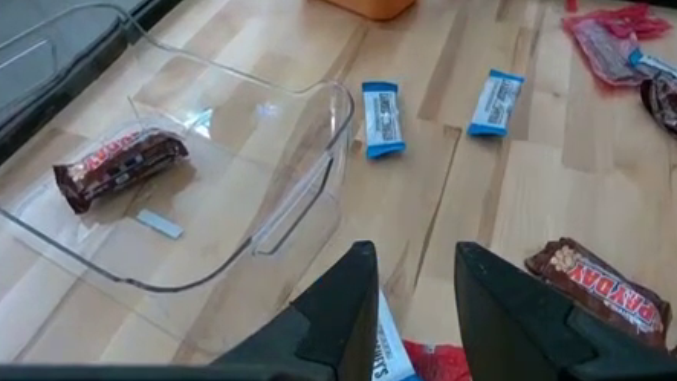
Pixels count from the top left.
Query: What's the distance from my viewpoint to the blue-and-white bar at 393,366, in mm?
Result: about 287 millimetres
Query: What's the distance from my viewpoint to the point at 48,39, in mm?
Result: about 381 millimetres
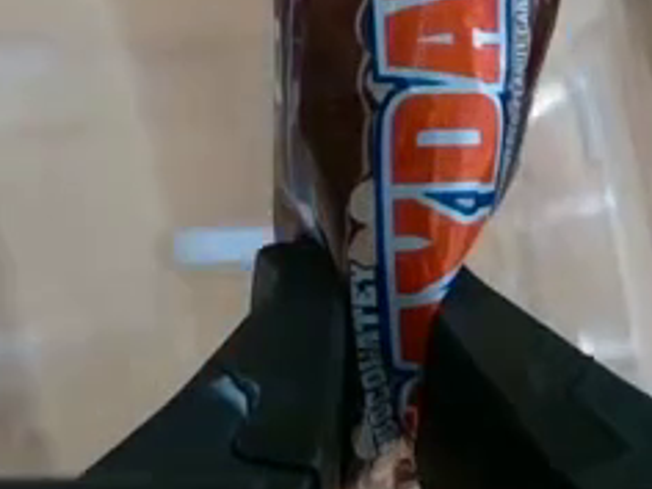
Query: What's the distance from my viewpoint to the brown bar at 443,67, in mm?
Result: about 78 millimetres
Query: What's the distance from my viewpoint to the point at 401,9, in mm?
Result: about 78 millimetres
